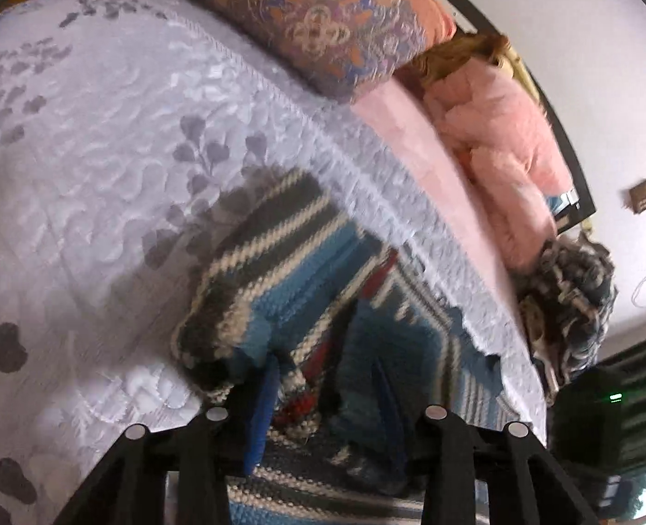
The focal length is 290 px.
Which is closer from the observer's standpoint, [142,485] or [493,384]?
[142,485]

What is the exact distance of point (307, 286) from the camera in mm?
161

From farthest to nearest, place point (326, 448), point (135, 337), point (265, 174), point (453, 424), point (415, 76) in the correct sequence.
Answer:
point (415, 76) > point (265, 174) > point (326, 448) > point (135, 337) > point (453, 424)

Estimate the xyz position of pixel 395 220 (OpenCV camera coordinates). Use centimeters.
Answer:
(8.3, -4.9, 31.7)

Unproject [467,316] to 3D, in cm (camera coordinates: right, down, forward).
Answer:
(20.9, 7.5, 36.6)

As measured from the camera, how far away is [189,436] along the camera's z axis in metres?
0.060

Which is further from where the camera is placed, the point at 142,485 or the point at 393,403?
the point at 393,403

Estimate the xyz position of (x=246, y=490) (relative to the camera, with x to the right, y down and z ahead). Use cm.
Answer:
(-3.8, 11.0, 10.1)

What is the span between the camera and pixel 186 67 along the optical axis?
0.203m

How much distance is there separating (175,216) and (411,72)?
3.276ft

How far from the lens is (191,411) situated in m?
0.114

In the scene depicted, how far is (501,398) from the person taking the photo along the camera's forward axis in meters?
0.330

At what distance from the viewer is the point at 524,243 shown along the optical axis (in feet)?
1.974

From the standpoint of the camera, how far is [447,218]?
0.461 metres

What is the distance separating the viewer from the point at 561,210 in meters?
1.262

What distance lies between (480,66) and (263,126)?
2.636 feet

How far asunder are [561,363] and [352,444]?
31.82 inches

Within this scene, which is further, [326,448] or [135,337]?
[326,448]

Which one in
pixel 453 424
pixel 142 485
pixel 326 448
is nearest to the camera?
pixel 142 485

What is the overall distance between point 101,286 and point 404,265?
0.798ft

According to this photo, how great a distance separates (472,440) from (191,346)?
114mm

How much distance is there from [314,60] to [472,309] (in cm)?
41.2

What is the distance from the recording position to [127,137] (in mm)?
147
